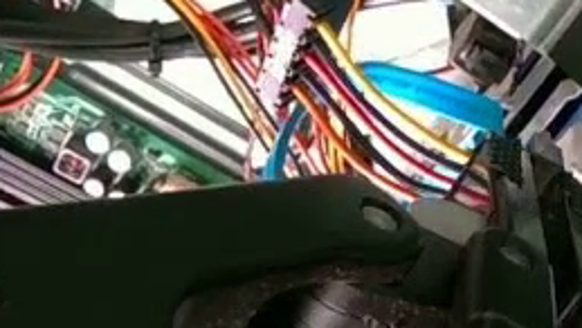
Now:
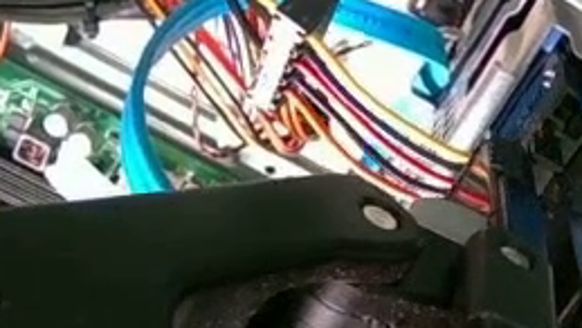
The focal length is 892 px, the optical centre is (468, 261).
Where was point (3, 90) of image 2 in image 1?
[45, 105]
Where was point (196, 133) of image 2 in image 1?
[232, 155]
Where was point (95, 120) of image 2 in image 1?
[134, 137]
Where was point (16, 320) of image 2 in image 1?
on the gripper
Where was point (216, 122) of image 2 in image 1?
[251, 144]
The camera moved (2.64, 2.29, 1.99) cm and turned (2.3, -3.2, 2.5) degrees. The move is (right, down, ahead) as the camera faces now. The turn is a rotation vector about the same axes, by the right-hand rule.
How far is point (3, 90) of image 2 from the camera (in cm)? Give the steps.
Match in image 1: (45, 105)
Lens distortion: small
Without the rotation = (45, 105) rotated by (-2.3, 3.2, -2.5) degrees = (101, 162)
Disparity in x = 101 − 3 = 98 px
Pixels from centre = 101 − 468 = -367 px
Depth = (focal length × move right − pixels from centre × move ahead) ÷ disparity = (892 × 2.64 − (-367) × 1.99) ÷ 98 = (2354.88 − (-730.33)) ÷ 98 = 3085.21 ÷ 98 = 31.5 cm
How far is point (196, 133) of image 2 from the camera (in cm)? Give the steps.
Match in image 1: (232, 155)
Lens distortion: small
Without the rotation = (232, 155) rotated by (-2.3, 3.2, -2.5) degrees = (282, 201)
Disparity in x = 282 − 196 = 86 px
Pixels from centre = 282 − 468 = -186 px
Depth = (focal length × move right − pixels from centre × move ahead) ÷ disparity = (892 × 2.64 − (-186) × 1.99) ÷ 86 = (2354.88 − (-370.14)) ÷ 86 = 2725.02 ÷ 86 = 31.7 cm
